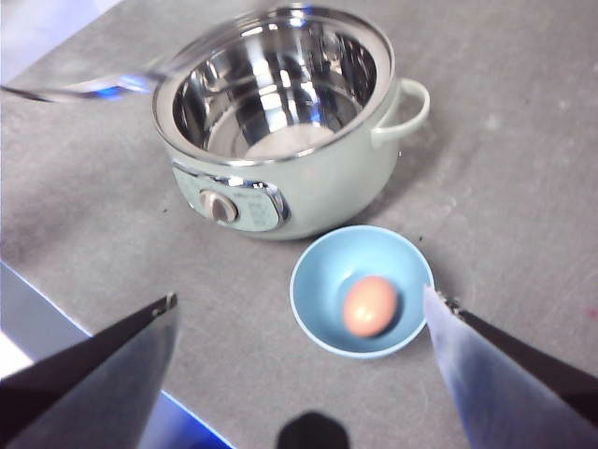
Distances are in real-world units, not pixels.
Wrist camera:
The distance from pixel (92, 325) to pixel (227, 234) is 17 cm.
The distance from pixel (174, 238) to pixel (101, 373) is 41 cm.
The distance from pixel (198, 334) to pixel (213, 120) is 23 cm.
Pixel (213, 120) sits 47 cm from the camera.
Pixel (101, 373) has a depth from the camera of 9 cm.
